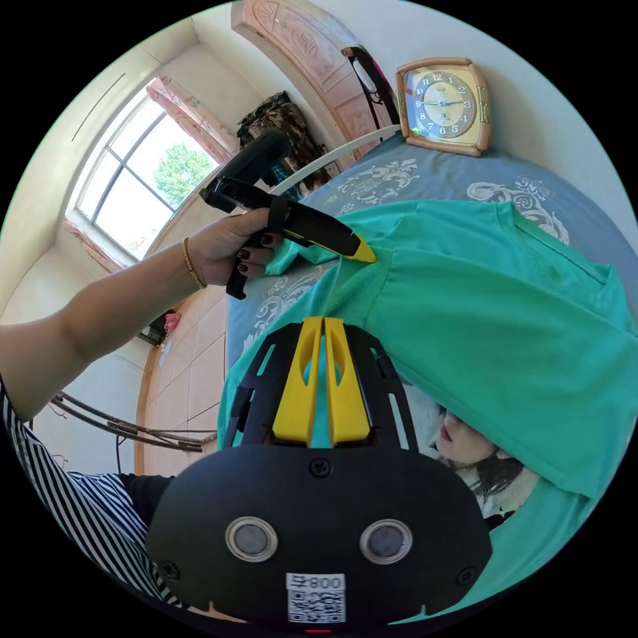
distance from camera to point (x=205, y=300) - 212.4 cm
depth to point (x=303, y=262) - 35.9 cm
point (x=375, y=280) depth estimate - 21.9 cm
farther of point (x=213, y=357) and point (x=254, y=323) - point (x=213, y=357)
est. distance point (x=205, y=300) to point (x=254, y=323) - 226.8 cm
